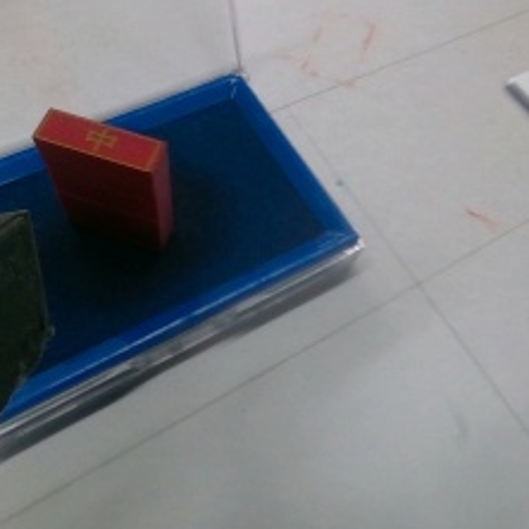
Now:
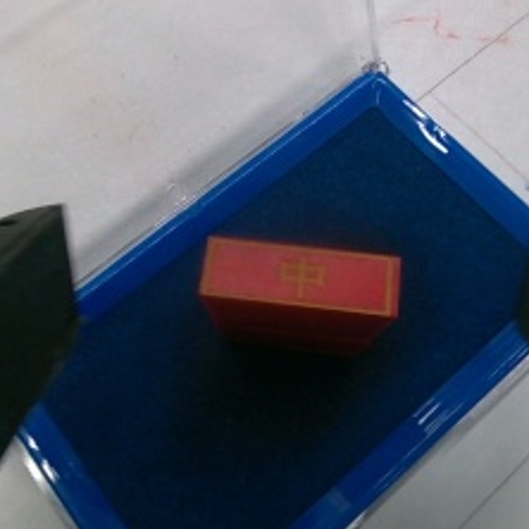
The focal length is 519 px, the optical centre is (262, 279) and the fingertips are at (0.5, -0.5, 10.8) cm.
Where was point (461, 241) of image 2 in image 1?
[264, 196]
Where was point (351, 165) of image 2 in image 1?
[202, 132]
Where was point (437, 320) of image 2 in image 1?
[229, 242]
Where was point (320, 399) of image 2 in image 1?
[127, 276]
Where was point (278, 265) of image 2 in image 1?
[87, 130]
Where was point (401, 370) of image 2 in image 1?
[191, 270]
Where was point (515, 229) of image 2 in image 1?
[308, 199]
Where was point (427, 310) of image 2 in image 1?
[225, 234]
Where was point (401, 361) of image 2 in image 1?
[194, 263]
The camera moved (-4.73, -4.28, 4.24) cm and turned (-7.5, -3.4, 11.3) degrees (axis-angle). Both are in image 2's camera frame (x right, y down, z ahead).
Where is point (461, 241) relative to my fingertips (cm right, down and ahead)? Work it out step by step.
Match in image 1: (264, 196)
Lens distortion: small
Corrected for the turn = (264, 196) rotated by (7.5, 3.4, -11.3) degrees = (272, 123)
Parallax in x = 272 - 461 = -189 px
Pixels from centre = 272 - 262 = 10 px
Depth = (focal length * move right - pixels from centre * move ahead) / parallax = (519 * (-4.73) - 10 * 4.24) / (-189) = (-2454.87 - 42.4) / (-189) = -2497.27 / (-189) = 13.2 cm
Right of the camera = (x - centre x) * depth / focal length = (461 - 262) * 13.2 / 519 = 5.1 cm
Down from the camera = (y - centre y) * depth / focal length = (241 - 279) * 13.2 / 519 = -1.0 cm
Offset = (right, down, depth) - fingertips = (5.1, -1.0, 13.2) - (0.5, -0.5, 10.8) = (4.6, -0.5, 2.4) cm
If I closed now, would that point be between the fingertips? no
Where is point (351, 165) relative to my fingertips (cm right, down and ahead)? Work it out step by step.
Match in image 1: (202, 132)
Lens distortion: small
Corrected for the turn = (202, 132) rotated by (7.5, 3.4, -11.3) degrees = (195, 70)
Parallax in x = 195 - 351 = -156 px
Pixels from centre = 195 - 262 = -67 px
Depth = (focal length * move right - pixels from centre * move ahead) / parallax = (519 * (-4.73) - (-67) * 4.24) / (-156) = (-2454.87 - (-284.08)) / (-156) = -2170.79 / (-156) = 13.9 cm
Right of the camera = (x - centre x) * depth / focal length = (351 - 262) * 13.9 / 519 = 2.4 cm
Down from the camera = (y - centre y) * depth / focal length = (165 - 279) * 13.9 / 519 = -3.1 cm
Offset = (right, down, depth) - fingertips = (2.4, -3.1, 13.9) - (0.5, -0.5, 10.8) = (1.9, -2.6, 3.1) cm
If I closed now, would that point be between the fingertips? no
